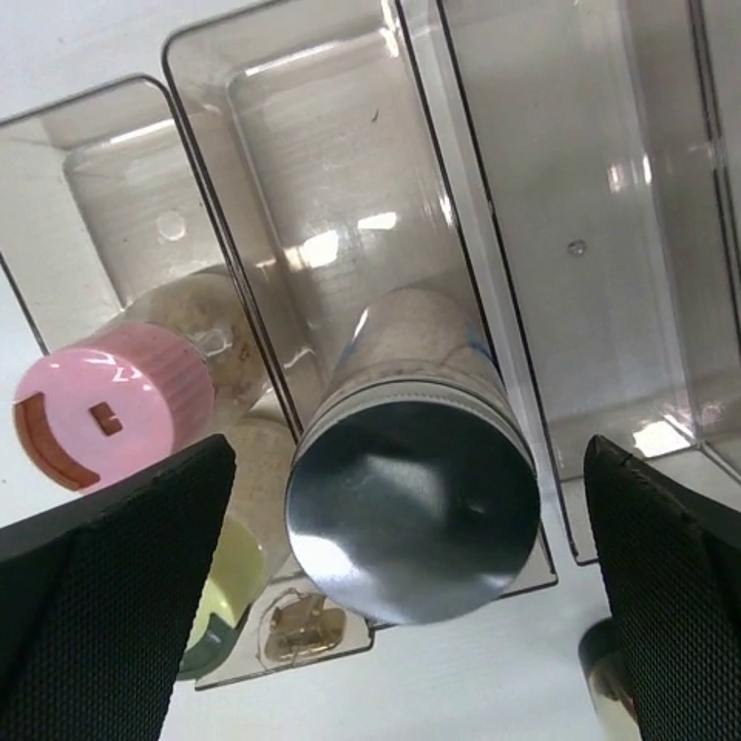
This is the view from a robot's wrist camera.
### From the jaws, how far left or right is the pale jar near (414, 502)?
Best guess: 0.3 cm right.

### Is the gripper going to be short of the pink-capped jar near (113, 417) even after moving 3 cm in the direction it points?
no

### Operator check: the pink-capped jar near (113, 417) left or right of TCP?
Left.

